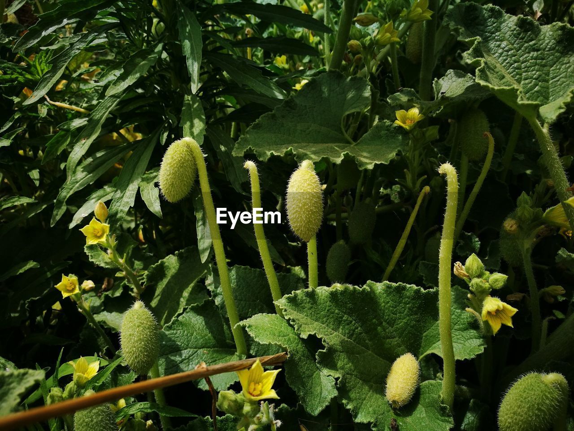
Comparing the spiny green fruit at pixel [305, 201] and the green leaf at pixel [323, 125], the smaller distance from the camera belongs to the spiny green fruit.
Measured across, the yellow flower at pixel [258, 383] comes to 1 inch.
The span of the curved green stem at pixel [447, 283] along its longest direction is 5 inches.
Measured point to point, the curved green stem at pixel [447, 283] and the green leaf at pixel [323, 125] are 7 inches apart.
